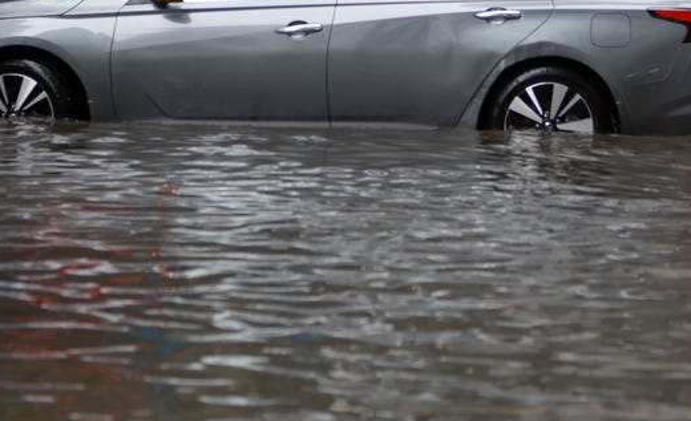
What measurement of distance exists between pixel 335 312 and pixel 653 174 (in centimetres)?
387

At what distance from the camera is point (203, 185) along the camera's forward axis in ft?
32.7

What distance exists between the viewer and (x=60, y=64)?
11523 mm

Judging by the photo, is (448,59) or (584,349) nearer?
(584,349)

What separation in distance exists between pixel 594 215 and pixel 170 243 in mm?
2022

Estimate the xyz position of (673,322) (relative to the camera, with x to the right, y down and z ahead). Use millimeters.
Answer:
(1098, 374, 7117)

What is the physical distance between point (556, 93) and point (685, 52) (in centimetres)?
73

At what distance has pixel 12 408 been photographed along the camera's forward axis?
5.80 metres

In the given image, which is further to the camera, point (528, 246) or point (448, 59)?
point (448, 59)

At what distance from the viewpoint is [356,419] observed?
5731 mm

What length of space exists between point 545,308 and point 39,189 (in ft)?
10.8

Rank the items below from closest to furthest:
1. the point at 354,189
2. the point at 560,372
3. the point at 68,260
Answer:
the point at 560,372 → the point at 68,260 → the point at 354,189

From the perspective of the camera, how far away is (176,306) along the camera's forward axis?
7.21 meters

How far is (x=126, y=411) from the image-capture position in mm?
5781

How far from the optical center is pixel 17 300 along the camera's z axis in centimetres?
728

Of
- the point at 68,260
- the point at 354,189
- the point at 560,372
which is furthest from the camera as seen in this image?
the point at 354,189

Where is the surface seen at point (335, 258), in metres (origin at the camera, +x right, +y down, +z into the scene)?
(-0.04, 0.18, 8.14)

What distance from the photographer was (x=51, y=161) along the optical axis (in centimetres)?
1058

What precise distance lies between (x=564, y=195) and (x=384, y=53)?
184 centimetres

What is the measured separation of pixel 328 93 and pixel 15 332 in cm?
486

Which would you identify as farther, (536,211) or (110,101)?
(110,101)

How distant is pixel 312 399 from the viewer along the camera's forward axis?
234 inches

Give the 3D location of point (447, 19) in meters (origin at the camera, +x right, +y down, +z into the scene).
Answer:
(0.55, -1.03, 11.39)
